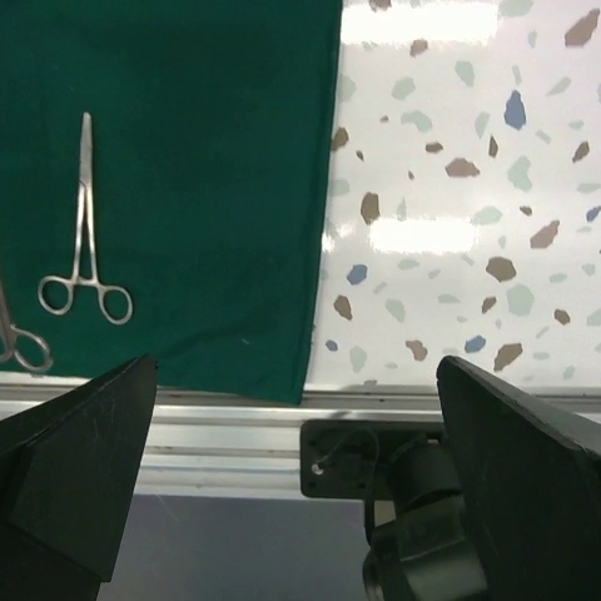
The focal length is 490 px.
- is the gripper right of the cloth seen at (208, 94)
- Yes
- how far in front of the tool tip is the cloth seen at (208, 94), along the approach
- Roughly 20.8 cm
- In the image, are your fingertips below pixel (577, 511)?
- No
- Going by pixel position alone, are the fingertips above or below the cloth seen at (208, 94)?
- Below
